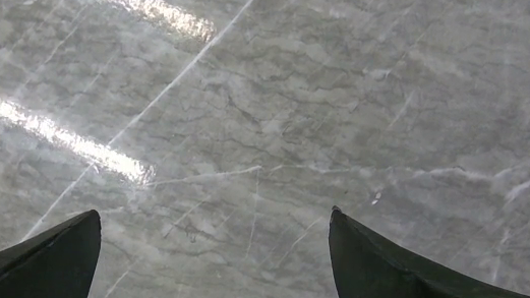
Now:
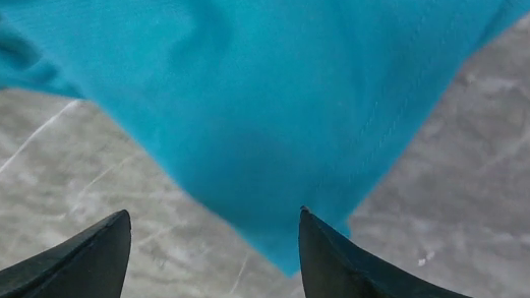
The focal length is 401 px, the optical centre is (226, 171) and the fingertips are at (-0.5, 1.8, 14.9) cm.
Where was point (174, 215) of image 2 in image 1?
[201, 192]
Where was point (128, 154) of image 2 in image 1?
[169, 150]
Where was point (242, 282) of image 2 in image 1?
[254, 243]
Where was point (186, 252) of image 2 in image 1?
[211, 224]
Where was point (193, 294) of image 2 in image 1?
[218, 262]
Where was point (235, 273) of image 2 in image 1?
[248, 235]
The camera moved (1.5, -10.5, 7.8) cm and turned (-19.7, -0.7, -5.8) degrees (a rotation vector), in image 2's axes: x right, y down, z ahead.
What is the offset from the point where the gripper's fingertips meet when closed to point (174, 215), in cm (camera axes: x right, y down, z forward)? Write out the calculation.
Match in image 1: (201, 192)
Lens distortion: small
Without the rotation = (201, 192) rotated by (19.7, 0.7, 5.8) degrees = (210, 48)
Shift in y = 48 - 215 = -167 px
Pixels from centre = 48 - 171 = -123 px
Depth = (focal length * move down - pixels from centre * move ahead) / shift = (401 * (-10.5) - (-123) * 7.8) / (-167) = (-4210.5 - (-959.4)) / (-167) = -3251.1 / (-167) = 19.5 cm
Right of the camera = (x - centre x) * depth / focal length = (174 - 226) * 19.5 / 401 = -2.5 cm
Down from the camera = (y - centre y) * depth / focal length = (215 - 171) * 19.5 / 401 = 2.1 cm
From the fingertips = (right, down, depth) - fingertips = (-2.5, 2.1, 19.5) - (-0.5, 1.8, 14.9) = (-2.0, 0.3, 4.6) cm
Between the fingers? no
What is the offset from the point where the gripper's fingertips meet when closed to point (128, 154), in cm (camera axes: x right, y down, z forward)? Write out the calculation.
Match in image 1: (169, 150)
Lens distortion: small
Without the rotation = (169, 150) rotated by (19.7, 0.7, 5.8) degrees = (179, -2)
Shift in y = -2 - 154 = -156 px
Pixels from centre = -2 - 171 = -173 px
Depth = (focal length * move down - pixels from centre * move ahead) / shift = (401 * (-10.5) - (-173) * 7.8) / (-156) = (-4210.5 - (-1349.4)) / (-156) = -2861.1 / (-156) = 18.3 cm
Right of the camera = (x - centre x) * depth / focal length = (128 - 226) * 18.3 / 401 = -4.5 cm
Down from the camera = (y - centre y) * depth / focal length = (154 - 171) * 18.3 / 401 = -0.8 cm
From the fingertips = (right, down, depth) - fingertips = (-4.5, -0.8, 18.3) - (-0.5, 1.8, 14.9) = (-4.0, -2.6, 3.4) cm
Between the fingers? no
